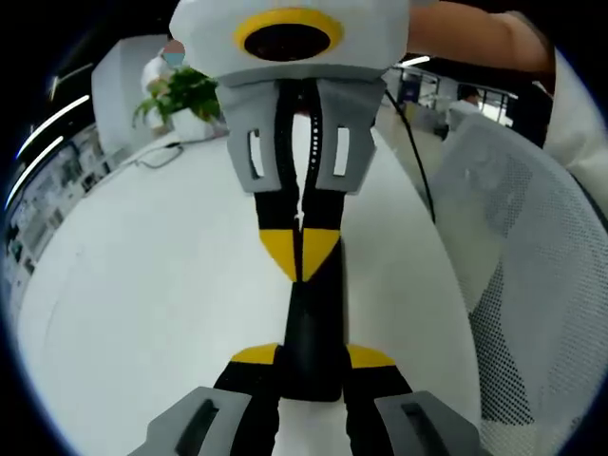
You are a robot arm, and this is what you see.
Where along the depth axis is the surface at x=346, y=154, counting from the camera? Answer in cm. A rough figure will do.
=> Roughly 35 cm.
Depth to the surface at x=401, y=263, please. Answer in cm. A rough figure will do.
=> Roughly 17 cm.
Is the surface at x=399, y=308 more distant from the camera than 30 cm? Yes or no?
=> No.
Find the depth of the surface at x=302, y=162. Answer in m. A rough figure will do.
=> Roughly 0.32 m.
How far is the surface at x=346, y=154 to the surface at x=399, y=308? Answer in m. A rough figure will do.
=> Roughly 0.30 m.
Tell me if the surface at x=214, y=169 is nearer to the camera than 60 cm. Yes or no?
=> Yes.
